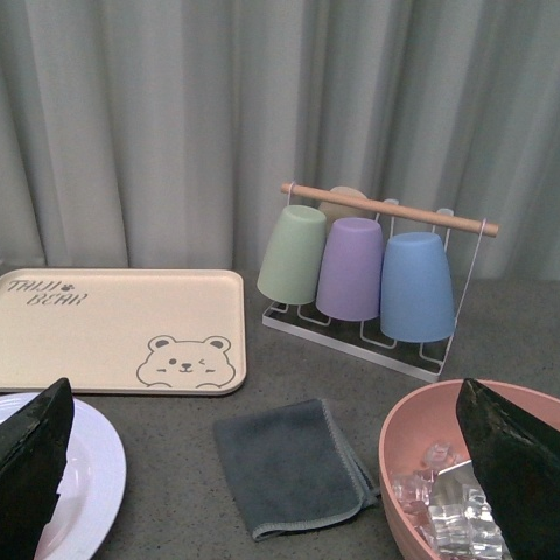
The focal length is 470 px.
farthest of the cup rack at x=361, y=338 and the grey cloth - The cup rack.
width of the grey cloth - 124 mm.
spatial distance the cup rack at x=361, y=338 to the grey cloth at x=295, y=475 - 234 mm.
